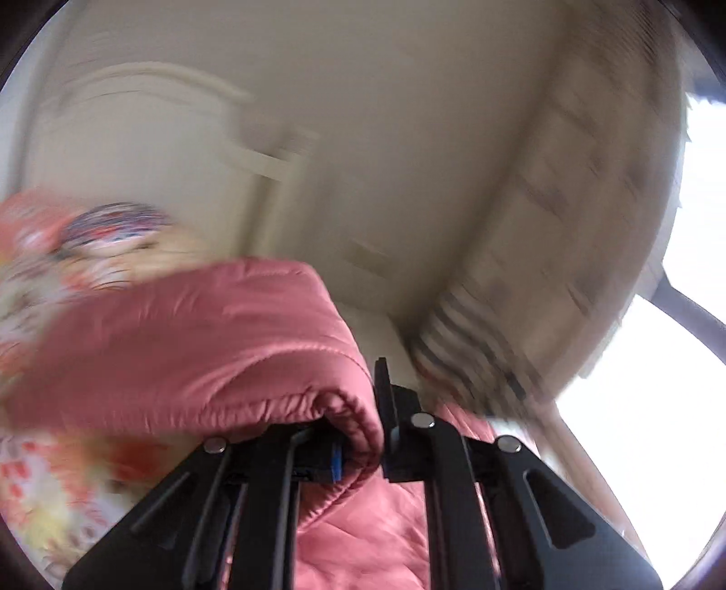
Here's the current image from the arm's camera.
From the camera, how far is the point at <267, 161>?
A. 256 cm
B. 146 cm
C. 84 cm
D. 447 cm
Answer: C
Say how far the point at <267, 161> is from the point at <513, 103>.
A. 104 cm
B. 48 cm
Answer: A
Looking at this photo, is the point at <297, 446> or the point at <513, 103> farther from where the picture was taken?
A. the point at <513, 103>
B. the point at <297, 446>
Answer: A
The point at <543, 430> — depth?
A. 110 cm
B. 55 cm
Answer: B
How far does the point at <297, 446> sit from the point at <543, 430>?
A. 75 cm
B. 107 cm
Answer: A
